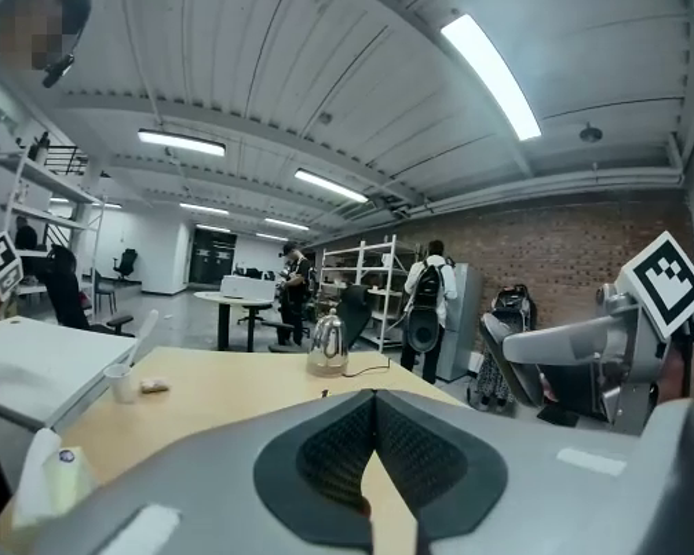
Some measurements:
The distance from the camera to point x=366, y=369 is 0.8 meters.
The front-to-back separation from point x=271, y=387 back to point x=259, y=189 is 3.3 meters.
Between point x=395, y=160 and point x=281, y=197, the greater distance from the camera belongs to point x=281, y=197.
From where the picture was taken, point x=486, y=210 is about 2.6 meters away.
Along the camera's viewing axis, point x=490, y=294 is 2.4 meters out.
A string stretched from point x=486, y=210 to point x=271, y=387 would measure 3.3 meters.
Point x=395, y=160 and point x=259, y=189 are 2.7 meters apart.
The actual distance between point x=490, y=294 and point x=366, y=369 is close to 2.4 meters.
